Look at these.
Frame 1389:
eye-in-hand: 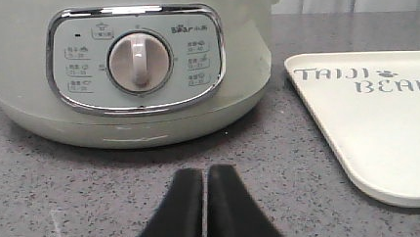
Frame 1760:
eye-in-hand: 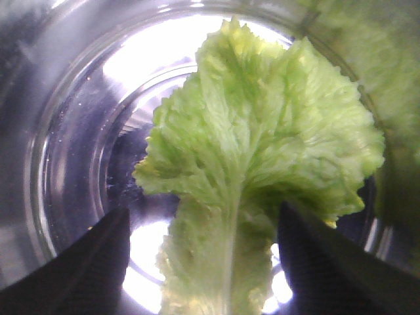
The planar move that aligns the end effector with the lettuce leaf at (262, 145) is 0.023 m to the right and 0.026 m up.
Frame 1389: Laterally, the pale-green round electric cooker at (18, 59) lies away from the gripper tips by 0.124 m to the left.
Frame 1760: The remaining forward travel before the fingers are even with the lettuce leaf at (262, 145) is 0.014 m.
